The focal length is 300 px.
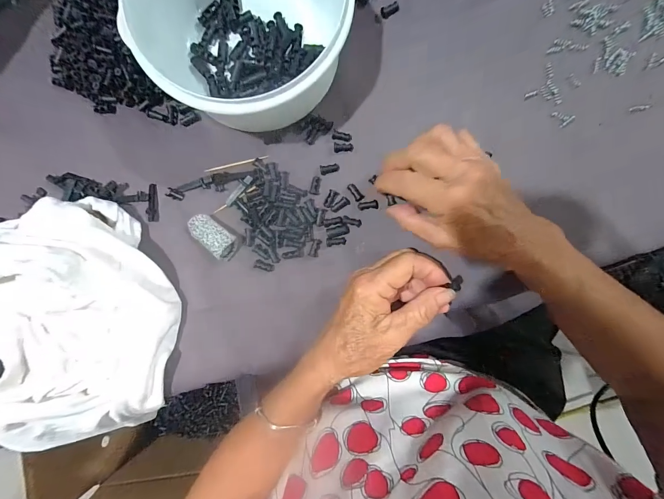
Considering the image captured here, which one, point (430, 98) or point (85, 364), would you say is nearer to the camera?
point (85, 364)

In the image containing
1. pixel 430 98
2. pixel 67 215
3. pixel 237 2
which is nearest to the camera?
pixel 67 215

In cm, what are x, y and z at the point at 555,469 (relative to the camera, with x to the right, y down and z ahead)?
(15.4, 15.1, 20.9)

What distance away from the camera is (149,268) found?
0.896 ft

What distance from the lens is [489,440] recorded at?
0.22m

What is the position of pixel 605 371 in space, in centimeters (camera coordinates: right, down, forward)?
(24.0, 10.7, 26.6)

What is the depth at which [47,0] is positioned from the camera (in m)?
0.28

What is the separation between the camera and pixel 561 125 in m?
0.28

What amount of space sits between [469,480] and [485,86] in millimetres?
374

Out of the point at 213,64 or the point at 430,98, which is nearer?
the point at 213,64

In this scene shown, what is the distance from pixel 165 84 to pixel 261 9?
130 mm

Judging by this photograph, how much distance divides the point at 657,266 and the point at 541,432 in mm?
347

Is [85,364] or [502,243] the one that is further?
[85,364]

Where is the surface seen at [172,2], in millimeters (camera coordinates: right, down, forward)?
(-132, -203, 249)

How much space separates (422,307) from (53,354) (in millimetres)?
310

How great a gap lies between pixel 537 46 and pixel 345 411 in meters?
0.39

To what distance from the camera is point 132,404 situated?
10.71 inches

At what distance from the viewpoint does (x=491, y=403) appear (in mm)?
253

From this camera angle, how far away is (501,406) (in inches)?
9.85

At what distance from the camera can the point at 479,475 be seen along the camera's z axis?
196 millimetres

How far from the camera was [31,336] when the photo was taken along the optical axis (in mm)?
254

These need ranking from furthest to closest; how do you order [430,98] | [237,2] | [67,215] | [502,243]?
1. [430,98]
2. [237,2]
3. [67,215]
4. [502,243]

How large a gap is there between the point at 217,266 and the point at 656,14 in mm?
456
